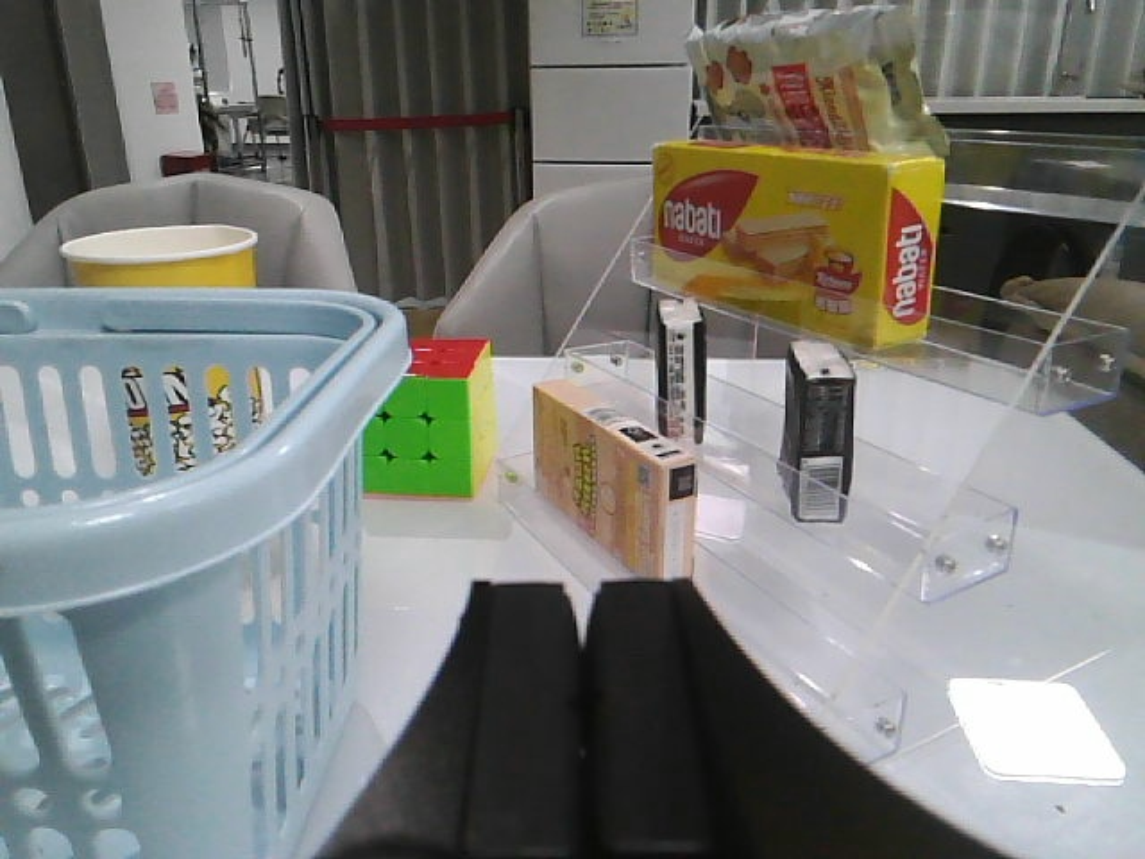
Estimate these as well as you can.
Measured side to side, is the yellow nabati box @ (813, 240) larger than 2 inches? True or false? true
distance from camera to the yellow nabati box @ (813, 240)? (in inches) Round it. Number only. 18
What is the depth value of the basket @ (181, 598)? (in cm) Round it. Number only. 22
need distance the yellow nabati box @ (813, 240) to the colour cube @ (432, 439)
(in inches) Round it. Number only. 11
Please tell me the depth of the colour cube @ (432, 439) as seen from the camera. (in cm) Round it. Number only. 60
